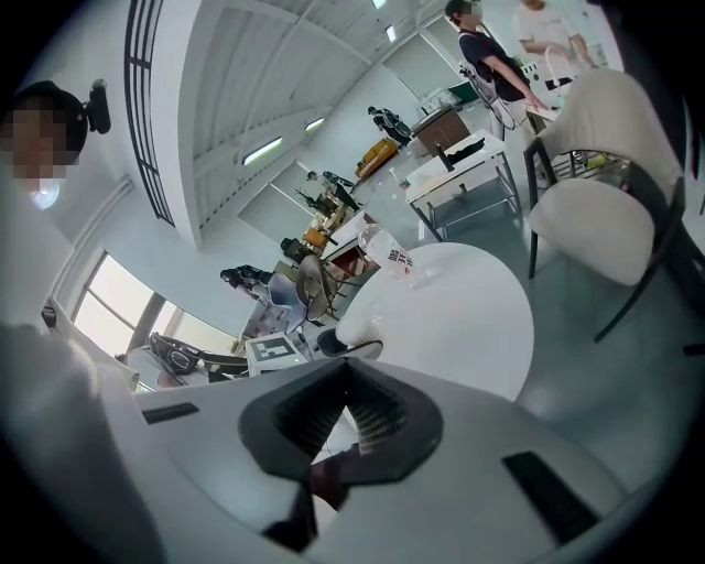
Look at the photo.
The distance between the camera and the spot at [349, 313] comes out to fifty-five centimetres.
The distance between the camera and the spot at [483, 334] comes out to twenty-three centimetres.
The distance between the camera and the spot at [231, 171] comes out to two hundred sixty-five centimetres.
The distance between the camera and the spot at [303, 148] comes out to four hundred eighty-six centimetres.
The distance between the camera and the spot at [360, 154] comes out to five hundred twenty-eight centimetres.
